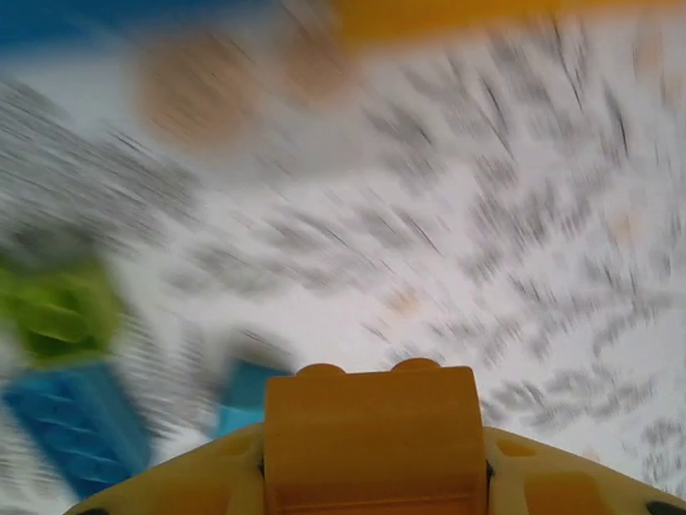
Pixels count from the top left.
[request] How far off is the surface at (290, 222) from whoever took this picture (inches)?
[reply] 7.4 in
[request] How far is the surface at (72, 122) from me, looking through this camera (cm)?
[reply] 16.9 cm
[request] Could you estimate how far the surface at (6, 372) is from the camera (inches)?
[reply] 8.0 in
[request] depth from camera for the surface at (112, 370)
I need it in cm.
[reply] 20.3 cm
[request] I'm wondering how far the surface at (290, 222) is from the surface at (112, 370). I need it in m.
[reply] 0.096 m
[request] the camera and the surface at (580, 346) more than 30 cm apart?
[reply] no
